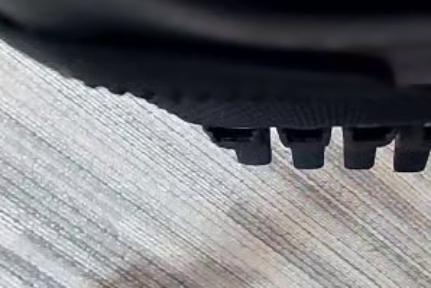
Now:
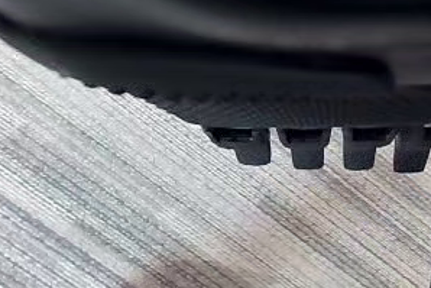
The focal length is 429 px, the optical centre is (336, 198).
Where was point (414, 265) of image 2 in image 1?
[391, 275]
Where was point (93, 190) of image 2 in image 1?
[44, 197]
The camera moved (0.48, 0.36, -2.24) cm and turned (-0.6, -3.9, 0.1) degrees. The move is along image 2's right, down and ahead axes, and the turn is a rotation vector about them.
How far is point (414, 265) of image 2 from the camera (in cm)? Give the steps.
Match in image 1: (391, 275)
Lens distortion: small
Without the rotation = (391, 275) rotated by (0.6, 3.9, -0.1) degrees = (421, 271)
Shift in x = 421 − 414 = 7 px, too small to triangulate
Estimated depth ≈ 50.3 cm
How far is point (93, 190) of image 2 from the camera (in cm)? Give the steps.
Match in image 1: (44, 197)
Lens distortion: small
Without the rotation = (44, 197) rotated by (0.6, 3.9, -0.1) degrees = (85, 193)
Shift in x = 85 − 93 = -8 px, too small to triangulate
Estimated depth ≈ 42.0 cm
